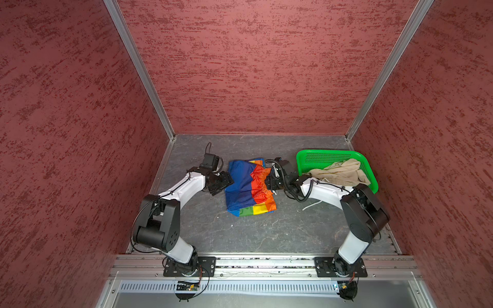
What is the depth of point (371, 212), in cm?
49.3
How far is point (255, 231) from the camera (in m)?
0.85
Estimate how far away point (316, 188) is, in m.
0.61
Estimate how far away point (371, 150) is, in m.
1.07
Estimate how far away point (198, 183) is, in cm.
61.7
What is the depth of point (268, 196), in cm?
91.4
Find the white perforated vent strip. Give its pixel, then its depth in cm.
(214, 287), 71.3 cm
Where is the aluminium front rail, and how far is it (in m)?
(124, 266), 0.761 m
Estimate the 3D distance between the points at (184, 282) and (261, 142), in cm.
82.3
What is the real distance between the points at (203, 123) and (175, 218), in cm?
83.3
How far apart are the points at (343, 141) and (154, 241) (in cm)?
117.0
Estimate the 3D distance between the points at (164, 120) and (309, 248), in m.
1.06
